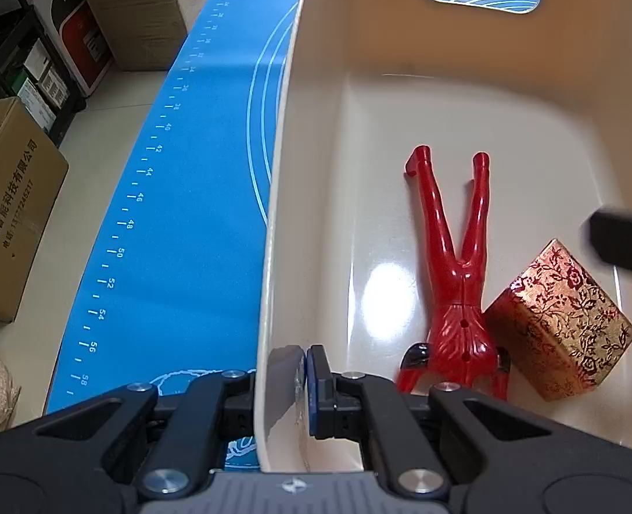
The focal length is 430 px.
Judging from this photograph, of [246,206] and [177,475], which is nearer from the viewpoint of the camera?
[177,475]

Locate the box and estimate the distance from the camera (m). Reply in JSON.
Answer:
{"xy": [565, 322], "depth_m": 0.149}

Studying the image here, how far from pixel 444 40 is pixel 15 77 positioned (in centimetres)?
85.7

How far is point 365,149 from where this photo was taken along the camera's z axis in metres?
0.255

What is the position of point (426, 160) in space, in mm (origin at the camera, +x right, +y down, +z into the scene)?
(60, -52, 227)

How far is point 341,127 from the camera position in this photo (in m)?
0.253

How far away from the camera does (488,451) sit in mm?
63

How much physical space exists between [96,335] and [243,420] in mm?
163

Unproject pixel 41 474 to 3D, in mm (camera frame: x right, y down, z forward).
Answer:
(-43, 35, 52)

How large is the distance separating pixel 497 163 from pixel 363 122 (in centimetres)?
8.8

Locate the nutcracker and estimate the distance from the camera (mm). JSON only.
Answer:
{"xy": [460, 267], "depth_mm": 198}

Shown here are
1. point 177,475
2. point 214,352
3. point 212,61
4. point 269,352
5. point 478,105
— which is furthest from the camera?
point 212,61

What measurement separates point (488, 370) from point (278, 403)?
11.3 cm

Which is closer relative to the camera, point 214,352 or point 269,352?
point 269,352

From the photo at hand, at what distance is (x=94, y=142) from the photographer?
869 mm

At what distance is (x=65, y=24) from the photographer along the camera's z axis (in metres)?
0.760

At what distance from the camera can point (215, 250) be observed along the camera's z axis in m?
0.232

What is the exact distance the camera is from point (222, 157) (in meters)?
0.259

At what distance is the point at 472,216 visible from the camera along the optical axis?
0.215m
